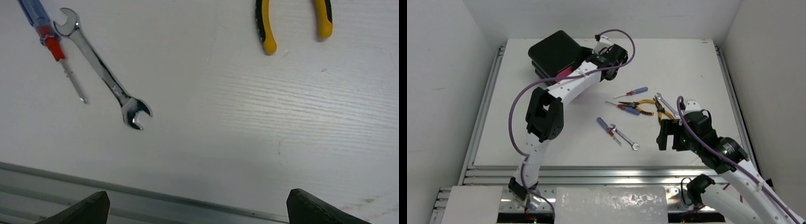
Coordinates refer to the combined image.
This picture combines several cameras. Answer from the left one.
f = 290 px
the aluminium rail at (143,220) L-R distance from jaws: 6 cm to the left
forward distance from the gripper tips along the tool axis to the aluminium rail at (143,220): 8 cm
